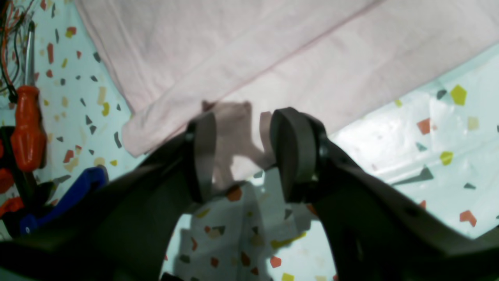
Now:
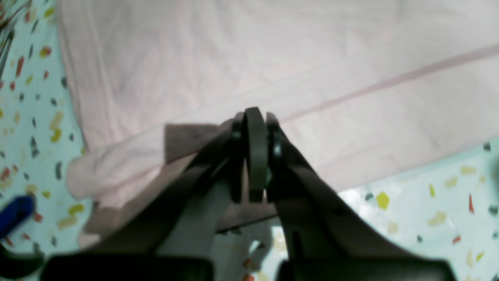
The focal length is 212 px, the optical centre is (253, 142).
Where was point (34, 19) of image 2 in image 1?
[51, 3]
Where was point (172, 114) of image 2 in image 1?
[200, 58]
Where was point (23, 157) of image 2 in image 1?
[83, 136]
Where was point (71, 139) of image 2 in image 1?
[119, 109]
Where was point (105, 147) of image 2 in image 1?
[148, 106]
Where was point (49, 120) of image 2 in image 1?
[95, 96]
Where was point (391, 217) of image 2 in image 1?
[471, 112]
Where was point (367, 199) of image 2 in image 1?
[439, 97]
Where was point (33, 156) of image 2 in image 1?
[92, 132]
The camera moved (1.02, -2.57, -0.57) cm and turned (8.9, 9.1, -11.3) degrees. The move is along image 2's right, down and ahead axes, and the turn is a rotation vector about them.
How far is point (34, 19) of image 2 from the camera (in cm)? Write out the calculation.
In image 1: (51, 3)
Lens distortion: too large to triangulate
Depth ≈ 19.8 cm
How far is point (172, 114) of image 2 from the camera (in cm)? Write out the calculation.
In image 1: (200, 58)
Lens distortion: small
Corrected for the turn = (200, 58) rotated by (-8.9, -9.1, 11.3) degrees = (181, 79)
Disparity in y = 79 - 114 = -35 px
Pixels from centre = 79 - 142 = -63 px
Depth = (focal length × move down - pixels from centre × move ahead) / disparity = (212 × (-2.57) - (-63) × (-0.57)) / (-35) = (-544.84 - 35.91) / (-35) = -580.75 / (-35) = 16.6 cm
